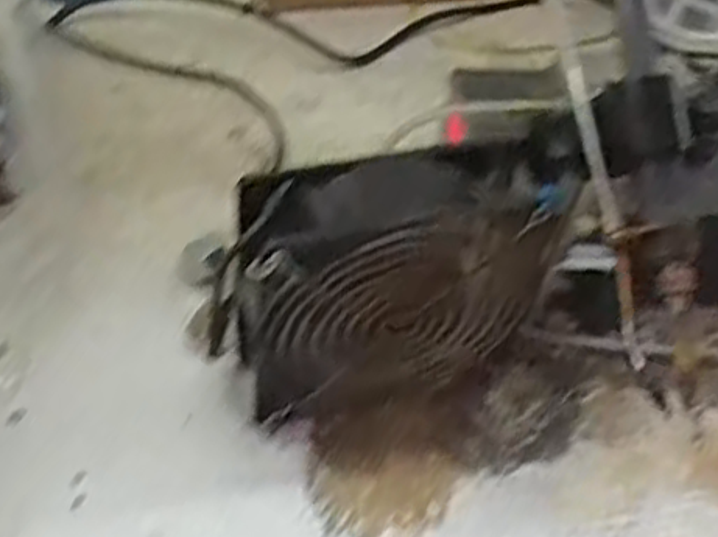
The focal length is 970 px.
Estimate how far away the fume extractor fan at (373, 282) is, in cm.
41.9
